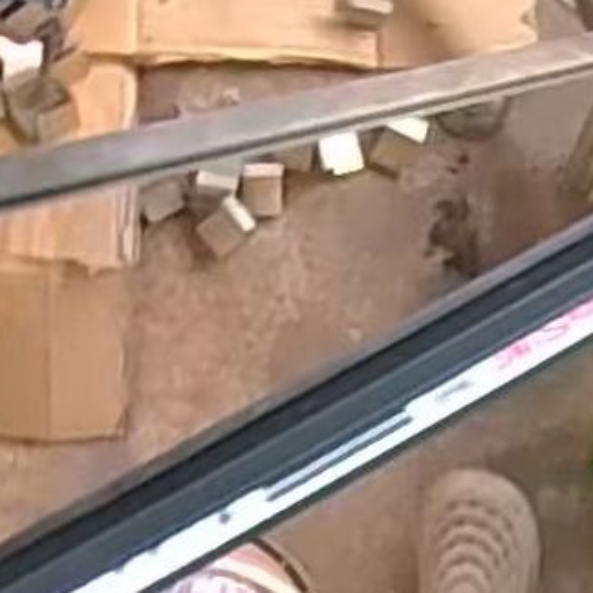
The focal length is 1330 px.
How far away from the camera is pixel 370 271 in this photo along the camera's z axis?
1.445 metres

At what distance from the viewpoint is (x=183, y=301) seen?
4.658 feet

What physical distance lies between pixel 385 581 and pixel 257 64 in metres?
0.580

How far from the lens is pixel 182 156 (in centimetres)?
89.6

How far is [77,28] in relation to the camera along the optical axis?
1.418 metres

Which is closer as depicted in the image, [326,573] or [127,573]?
[127,573]

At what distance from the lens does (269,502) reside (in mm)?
545

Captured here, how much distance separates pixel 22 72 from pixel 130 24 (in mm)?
145

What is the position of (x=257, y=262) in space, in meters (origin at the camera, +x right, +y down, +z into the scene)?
(-0.042, -0.036, 1.420)

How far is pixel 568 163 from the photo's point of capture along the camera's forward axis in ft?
4.710

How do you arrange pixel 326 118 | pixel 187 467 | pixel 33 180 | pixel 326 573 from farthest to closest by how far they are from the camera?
pixel 326 573, pixel 326 118, pixel 33 180, pixel 187 467

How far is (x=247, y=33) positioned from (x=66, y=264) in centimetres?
33.9

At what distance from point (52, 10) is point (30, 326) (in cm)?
32.7

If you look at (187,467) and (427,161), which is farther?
(427,161)

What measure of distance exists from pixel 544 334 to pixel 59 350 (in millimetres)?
876

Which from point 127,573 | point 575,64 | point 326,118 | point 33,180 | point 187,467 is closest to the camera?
point 127,573

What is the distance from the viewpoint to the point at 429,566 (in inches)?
53.10

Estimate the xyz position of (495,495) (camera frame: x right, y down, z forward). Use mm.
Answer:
(195, 195, 1307)

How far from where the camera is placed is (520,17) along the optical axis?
1.488m

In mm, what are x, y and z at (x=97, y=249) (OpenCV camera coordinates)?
(-195, -46, 1312)

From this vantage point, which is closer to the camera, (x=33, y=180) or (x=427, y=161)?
(x=33, y=180)

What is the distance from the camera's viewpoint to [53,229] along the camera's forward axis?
1.324 meters

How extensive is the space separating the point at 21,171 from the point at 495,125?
2.460 ft
